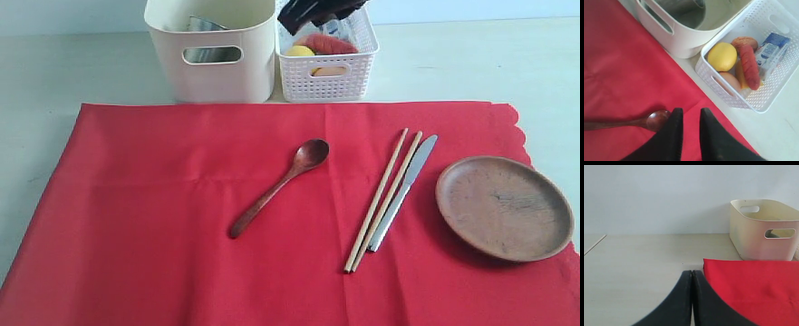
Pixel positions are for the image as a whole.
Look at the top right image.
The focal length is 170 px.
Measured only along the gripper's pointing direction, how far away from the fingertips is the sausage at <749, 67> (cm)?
Depth-wise, along the approach, the sausage at <749, 67> lies in front of the fingers by 20.1 cm.
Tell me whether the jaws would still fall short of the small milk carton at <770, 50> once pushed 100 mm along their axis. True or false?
true
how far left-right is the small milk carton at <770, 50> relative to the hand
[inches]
The lateral move that lines the hand up with the small milk carton at <770, 50> is 6.6 in to the right.
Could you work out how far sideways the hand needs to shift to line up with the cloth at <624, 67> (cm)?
To be in line with the cloth at <624, 67>, the fingertips should slide 12.6 cm to the left.
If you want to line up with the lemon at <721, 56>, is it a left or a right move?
Horizontally, the lemon at <721, 56> is offset from the gripper to the right.
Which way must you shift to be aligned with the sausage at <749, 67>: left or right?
Compared with the jaws, the sausage at <749, 67> is off to the right.
